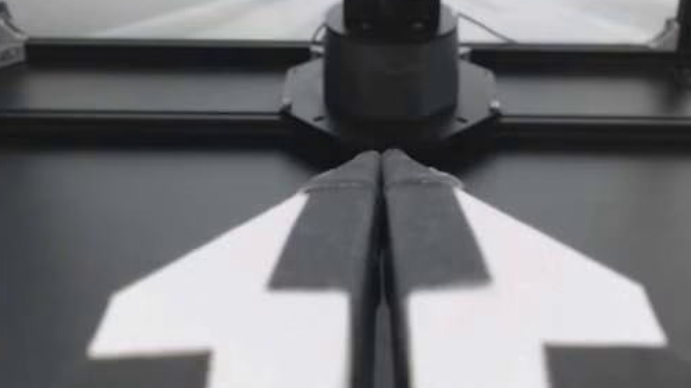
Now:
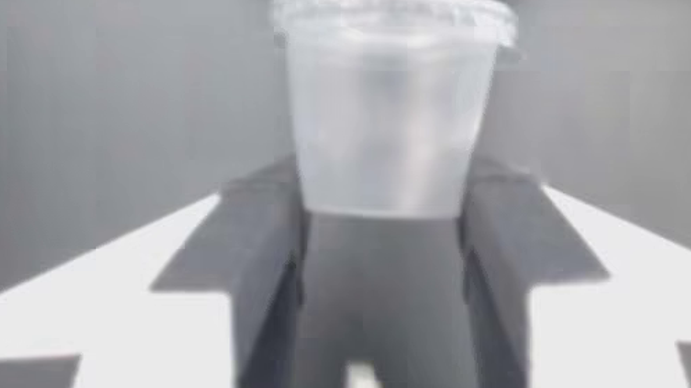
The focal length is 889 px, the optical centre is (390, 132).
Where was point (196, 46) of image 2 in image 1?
[252, 214]
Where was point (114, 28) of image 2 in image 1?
[194, 204]
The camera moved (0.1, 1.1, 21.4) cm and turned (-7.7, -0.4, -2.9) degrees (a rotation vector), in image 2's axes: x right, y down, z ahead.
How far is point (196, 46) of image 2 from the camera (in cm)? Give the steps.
Match in image 1: (252, 214)
Lens distortion: small
With the camera's turn undone = (252, 214) rotated by (7.7, 0.4, 2.9) degrees = (258, 87)
Shift in x = 258 - 196 = 62 px
Pixels from centre = 258 - 390 = -132 px
Depth = (focal length * move right - pixels from centre * move ahead) / shift = (889 * 0.1 - (-132) * 21.4) / 62 = (88.9 - (-2824.8)) / 62 = 2913.7 / 62 = 47.0 cm
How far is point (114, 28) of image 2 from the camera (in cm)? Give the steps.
Match in image 1: (194, 204)
Lens distortion: small
With the camera's turn undone = (194, 204) rotated by (7.7, 0.4, 2.9) degrees = (200, 75)
Shift in x = 200 - 114 = 86 px
Pixels from centre = 200 - 390 = -190 px
Depth = (focal length * move right - pixels from centre * move ahead) / shift = (889 * 0.1 - (-190) * 21.4) / 86 = (88.9 - (-4066)) / 86 = 4154.9 / 86 = 48.3 cm
